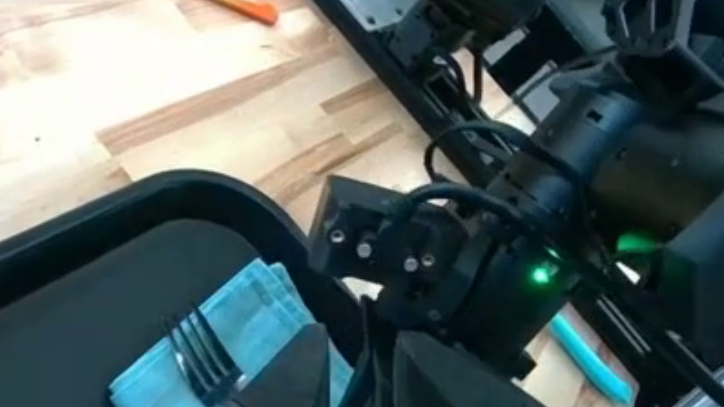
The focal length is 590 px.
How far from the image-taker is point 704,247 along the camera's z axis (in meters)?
0.16

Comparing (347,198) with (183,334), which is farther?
(183,334)

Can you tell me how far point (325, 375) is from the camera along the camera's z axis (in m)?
0.09

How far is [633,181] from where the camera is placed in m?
0.21

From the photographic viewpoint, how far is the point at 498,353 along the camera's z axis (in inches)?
9.49

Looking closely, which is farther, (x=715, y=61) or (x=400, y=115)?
(x=400, y=115)

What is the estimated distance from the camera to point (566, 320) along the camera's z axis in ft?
1.73

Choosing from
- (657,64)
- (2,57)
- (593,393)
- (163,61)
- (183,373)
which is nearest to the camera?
(657,64)

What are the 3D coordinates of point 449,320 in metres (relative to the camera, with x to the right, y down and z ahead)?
(0.035, 0.047, 0.238)

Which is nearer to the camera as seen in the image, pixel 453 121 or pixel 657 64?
pixel 657 64

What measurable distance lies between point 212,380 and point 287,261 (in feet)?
0.30

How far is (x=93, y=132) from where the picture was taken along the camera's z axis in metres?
0.34

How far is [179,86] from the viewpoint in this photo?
0.40m

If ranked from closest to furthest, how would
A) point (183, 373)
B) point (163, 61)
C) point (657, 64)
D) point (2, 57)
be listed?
point (657, 64) < point (183, 373) < point (2, 57) < point (163, 61)

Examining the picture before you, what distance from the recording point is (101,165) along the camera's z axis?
1.091ft

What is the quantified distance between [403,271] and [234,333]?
0.12 metres

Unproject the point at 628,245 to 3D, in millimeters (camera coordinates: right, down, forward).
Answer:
(88, 14, 204)

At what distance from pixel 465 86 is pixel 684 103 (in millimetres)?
376

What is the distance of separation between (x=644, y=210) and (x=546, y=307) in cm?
5.8

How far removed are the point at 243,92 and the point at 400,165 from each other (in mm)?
147

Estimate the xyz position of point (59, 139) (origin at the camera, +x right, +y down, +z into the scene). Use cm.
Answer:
(-17.2, -3.6, 32.5)

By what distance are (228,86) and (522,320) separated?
0.28 metres

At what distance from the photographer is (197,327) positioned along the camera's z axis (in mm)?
298
